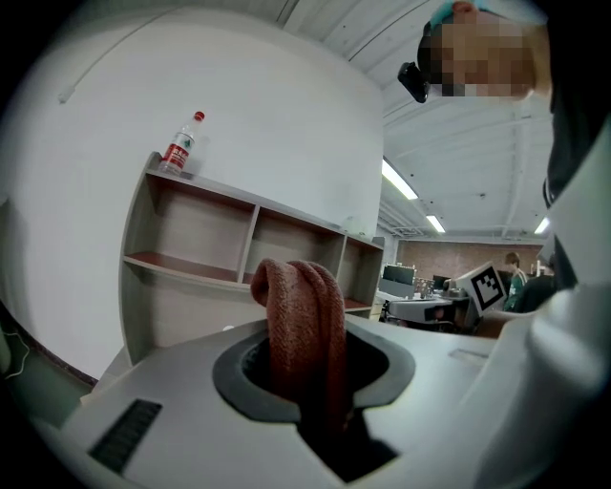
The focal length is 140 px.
Query: camera distance: the spot at pixel (414,245) less than the cloth at (303,330)?
Result: No
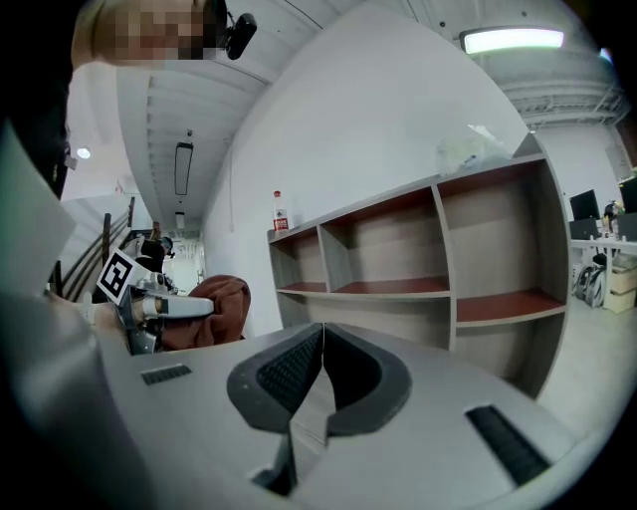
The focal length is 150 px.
Query: camera distance: the cloth at (219,310) less than the shelf at (418,268)?
Result: Yes
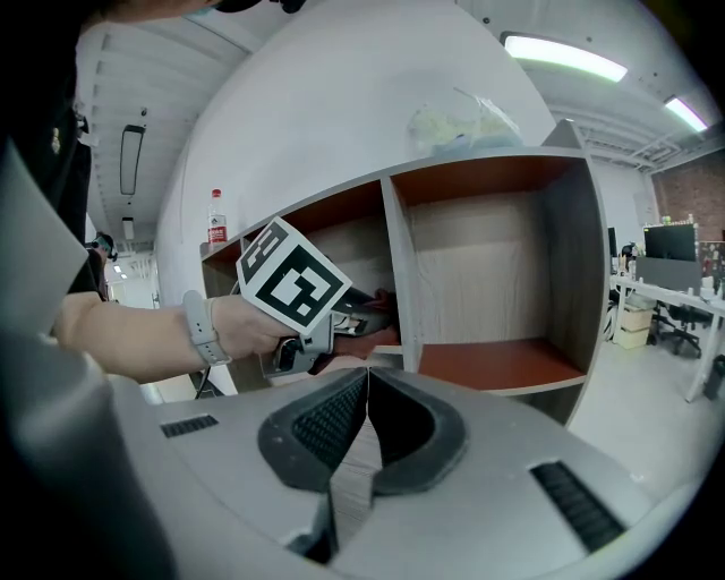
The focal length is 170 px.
Query: camera distance: the cloth at (383,300) less than the upright divider at (397,262)?
Result: No
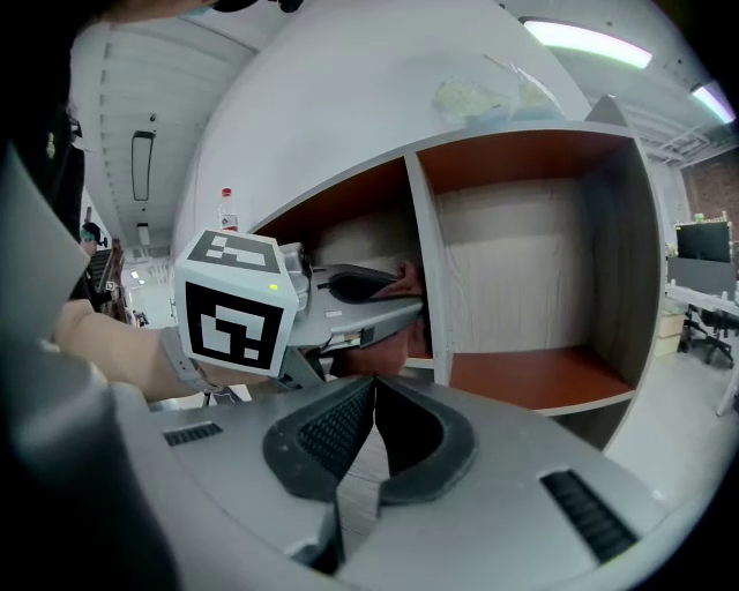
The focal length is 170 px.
Query: camera distance: the spot at pixel (517,251) less than the spot at pixel (329,337)?
Result: No
